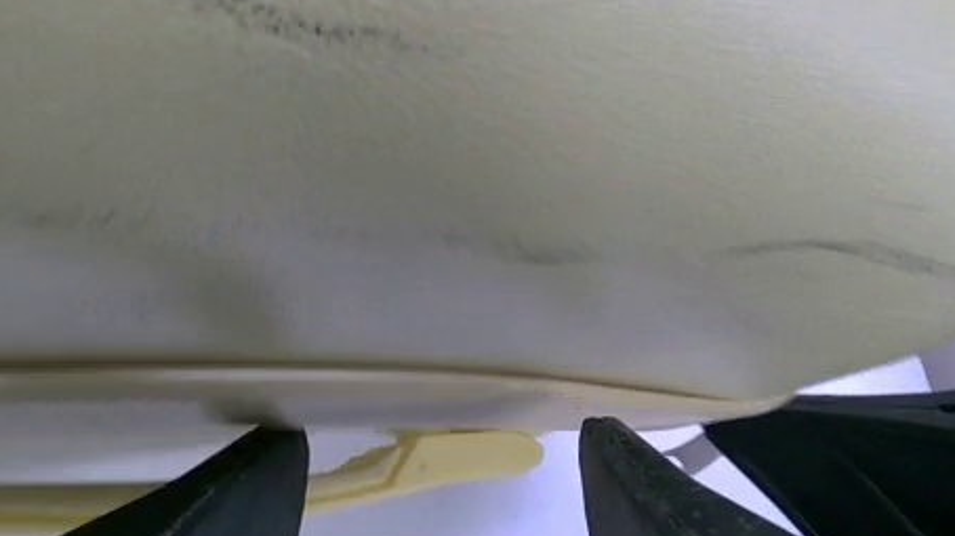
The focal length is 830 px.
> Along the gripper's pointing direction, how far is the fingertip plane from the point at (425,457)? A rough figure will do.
2 cm
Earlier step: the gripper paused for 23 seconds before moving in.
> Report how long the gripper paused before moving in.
The gripper paused for 23 seconds.
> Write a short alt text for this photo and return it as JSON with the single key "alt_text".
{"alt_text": "Close-up from a gripper camera of a large, scuffed cream-coloured surface above two dark gripper fingers, with a yellowish piece between them."}
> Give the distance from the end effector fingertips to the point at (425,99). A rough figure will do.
8 cm
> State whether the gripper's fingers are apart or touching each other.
The gripper's fingers are apart.
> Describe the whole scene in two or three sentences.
A large, smooth cream-coloured object with dark scuff marks fills most of the view. Below it, two black gripper fingers reach in from the bottom edge, with a pale yellow piece visible between them. A whitish surface lies behind, and another dark object sits at the lower right.
